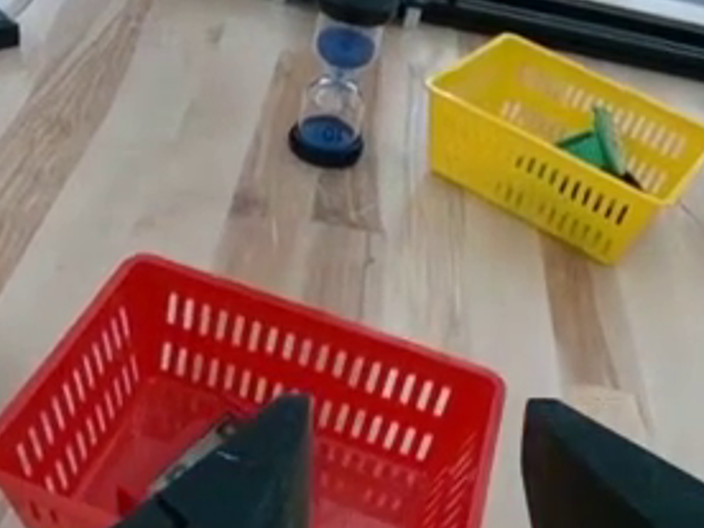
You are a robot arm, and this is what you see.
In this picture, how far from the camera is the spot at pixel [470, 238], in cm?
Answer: 46.9cm
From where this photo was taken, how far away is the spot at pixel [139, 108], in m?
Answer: 0.504m
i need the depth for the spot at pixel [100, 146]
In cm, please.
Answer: 46.7cm
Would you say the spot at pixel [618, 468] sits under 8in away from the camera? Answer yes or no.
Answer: Yes
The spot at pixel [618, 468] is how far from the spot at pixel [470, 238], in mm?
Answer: 390mm
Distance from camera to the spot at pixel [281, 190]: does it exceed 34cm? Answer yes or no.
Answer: Yes
